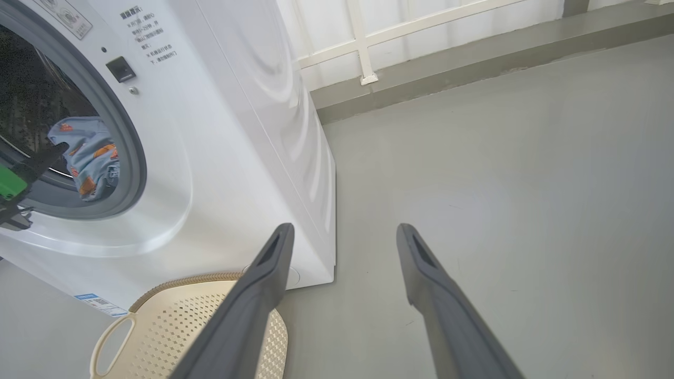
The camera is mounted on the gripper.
What distance separates the spot at pixel (105, 242) from the washing machine @ (237, 131) (inches)? A rough figure will do. 14 inches
What distance separates the spot at pixel (271, 68) from the spot at pixel (105, 66) (inches)? A rough figure will do. 8 inches
What distance separates the spot at pixel (374, 142) from the spot at pixel (85, 120) (inches)? A rough figure will do. 26 inches
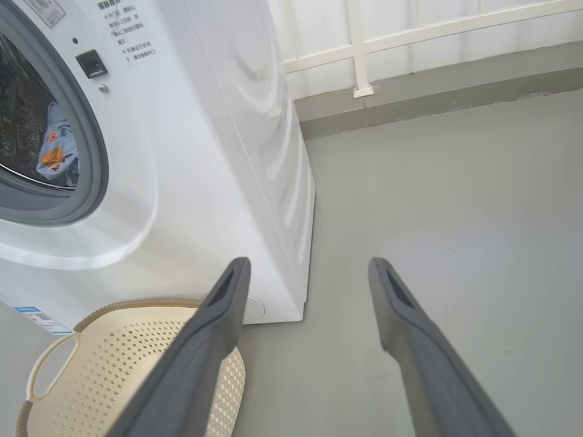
What distance separates the spot at pixel (134, 377) from the washing machine @ (204, 151) (inches)? A rough figure will do. 18 inches
What distance separates the spot at pixel (138, 175) from the spot at pixel (70, 307) (inches)? A rough figure will do. 14 inches
What distance separates the spot at pixel (380, 187) from the spot at pixel (404, 53) (inches)? A rough figure will do. 21 inches
